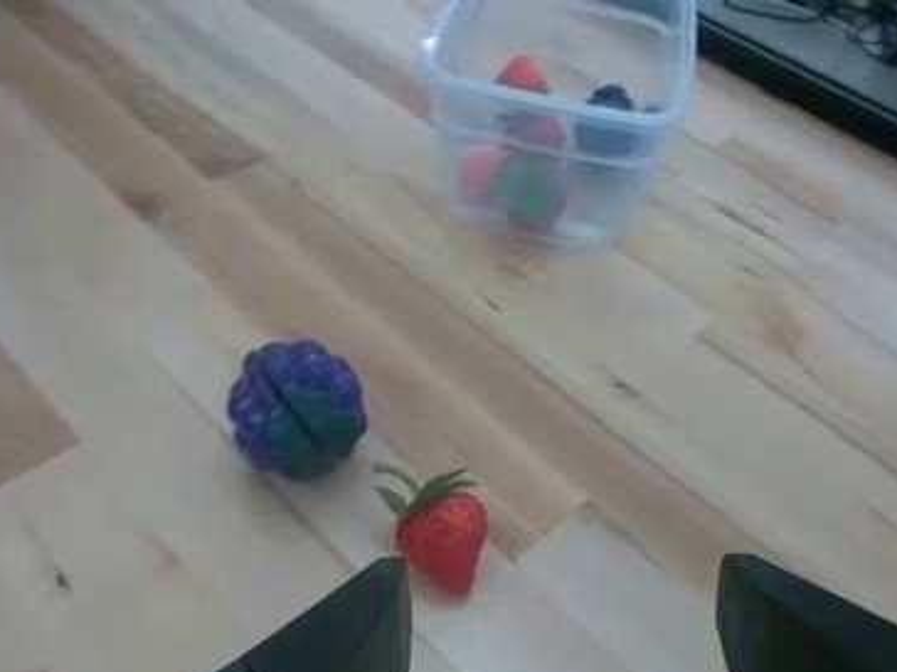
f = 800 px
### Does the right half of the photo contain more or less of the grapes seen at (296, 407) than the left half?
Less

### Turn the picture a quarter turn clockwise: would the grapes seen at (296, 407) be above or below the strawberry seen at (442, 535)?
Above

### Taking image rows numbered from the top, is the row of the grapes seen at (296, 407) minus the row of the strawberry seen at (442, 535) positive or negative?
Negative

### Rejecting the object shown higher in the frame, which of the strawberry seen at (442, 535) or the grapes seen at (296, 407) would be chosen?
The strawberry

